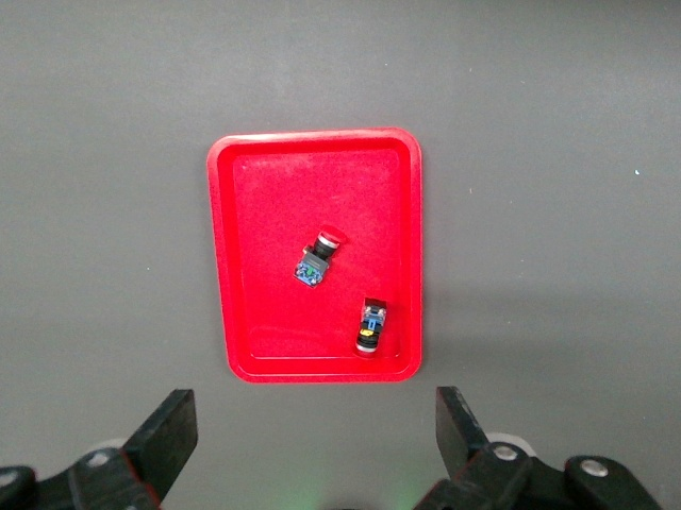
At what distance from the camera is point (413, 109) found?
51.6cm

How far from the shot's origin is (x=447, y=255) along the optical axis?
0.551m

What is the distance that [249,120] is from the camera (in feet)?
1.735

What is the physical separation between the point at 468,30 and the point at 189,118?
1.196ft

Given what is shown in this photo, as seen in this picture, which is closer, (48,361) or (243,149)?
(243,149)

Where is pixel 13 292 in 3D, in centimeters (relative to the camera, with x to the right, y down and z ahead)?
(-48.2, 4.8, 59.6)

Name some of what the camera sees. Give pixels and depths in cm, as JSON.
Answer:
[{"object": "tray", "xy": [265, 319], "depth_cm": 58.4}]

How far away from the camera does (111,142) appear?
0.544 m

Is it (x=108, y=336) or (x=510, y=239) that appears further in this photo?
(x=108, y=336)

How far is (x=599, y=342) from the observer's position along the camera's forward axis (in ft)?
1.847

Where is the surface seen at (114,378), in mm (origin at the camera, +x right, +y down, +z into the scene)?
(-345, 180, 616)

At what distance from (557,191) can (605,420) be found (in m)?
0.339

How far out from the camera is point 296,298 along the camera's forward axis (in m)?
0.575

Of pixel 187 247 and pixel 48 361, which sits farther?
pixel 48 361

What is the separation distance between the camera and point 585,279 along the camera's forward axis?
0.547 metres

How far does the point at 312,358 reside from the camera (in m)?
0.590

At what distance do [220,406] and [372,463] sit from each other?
0.805ft
